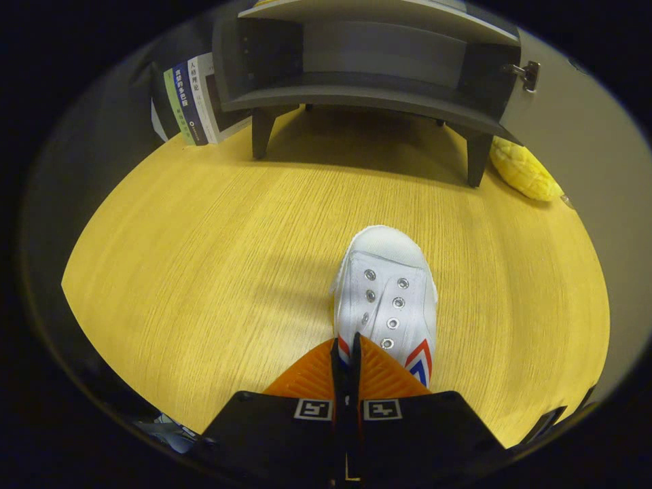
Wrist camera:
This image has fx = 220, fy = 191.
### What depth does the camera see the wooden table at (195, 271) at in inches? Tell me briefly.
It's 8.4 in away.

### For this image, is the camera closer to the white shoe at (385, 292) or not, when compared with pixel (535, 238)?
yep

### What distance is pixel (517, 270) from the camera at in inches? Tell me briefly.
Estimated at 7.6 in.

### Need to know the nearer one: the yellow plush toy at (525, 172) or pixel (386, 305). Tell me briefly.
Pixel (386, 305), by the look of it.

